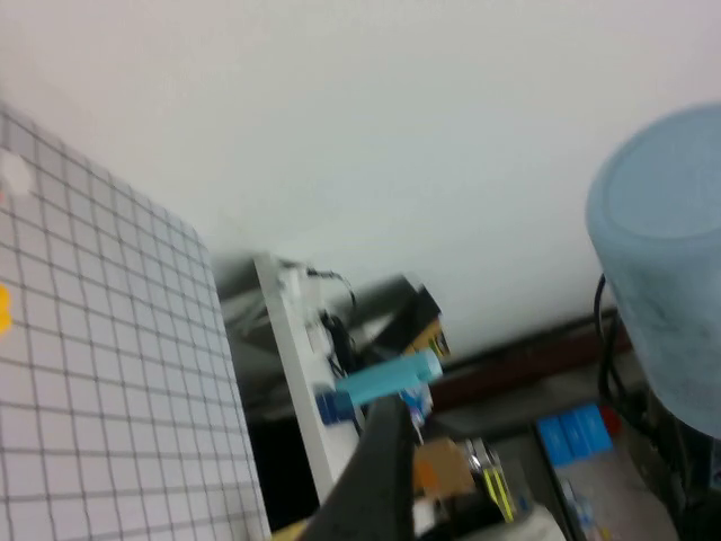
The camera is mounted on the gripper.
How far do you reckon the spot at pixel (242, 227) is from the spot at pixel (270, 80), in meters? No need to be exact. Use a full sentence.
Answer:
The actual distance between the spot at pixel (242, 227) and the spot at pixel (270, 80) is close to 0.34 m.
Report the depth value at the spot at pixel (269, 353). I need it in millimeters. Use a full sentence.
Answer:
Along the camera's viewing axis, the spot at pixel (269, 353) is 1479 mm out.
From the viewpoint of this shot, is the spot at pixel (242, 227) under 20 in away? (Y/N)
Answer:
N
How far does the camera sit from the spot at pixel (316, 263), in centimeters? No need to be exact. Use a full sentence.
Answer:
The depth of the spot at pixel (316, 263) is 127 cm.
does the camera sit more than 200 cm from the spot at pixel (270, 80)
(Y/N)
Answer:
N
